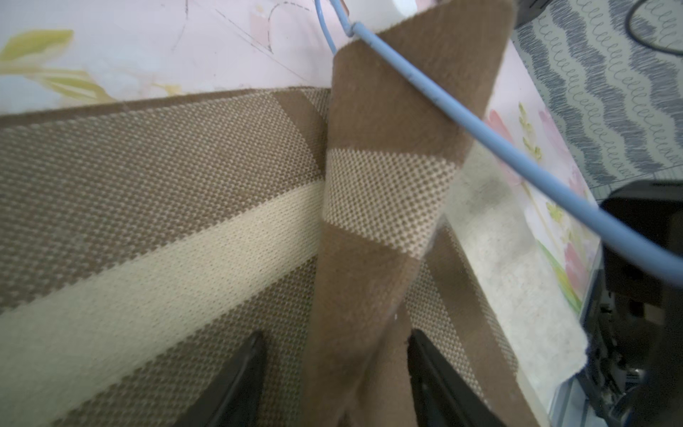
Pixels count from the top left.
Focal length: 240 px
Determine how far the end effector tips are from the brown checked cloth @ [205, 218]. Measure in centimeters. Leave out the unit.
7.1
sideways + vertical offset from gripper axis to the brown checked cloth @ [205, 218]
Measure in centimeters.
5.3 to the left, then 4.1 up
